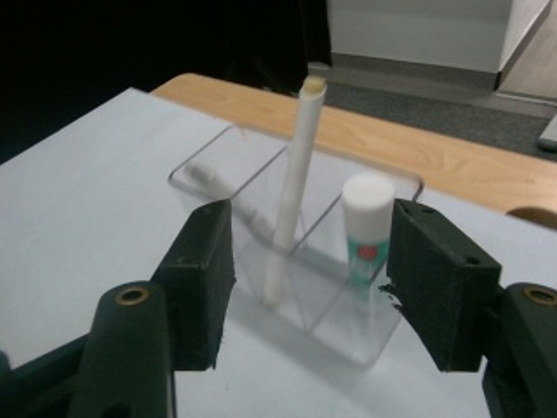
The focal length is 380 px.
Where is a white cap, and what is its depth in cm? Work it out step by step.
Position in the image: (369, 192)
Edge pixels: (368, 173), (368, 242)
Span in the image = 242 - 173 = 69 px
Physical span: about 3.5 cm
Distance from the camera = focal length * physical span / span in the image = 380 * 3.5 / 69 = 19.3 cm
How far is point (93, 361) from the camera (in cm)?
5.1
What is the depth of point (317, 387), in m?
0.217
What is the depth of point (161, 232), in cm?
33.6
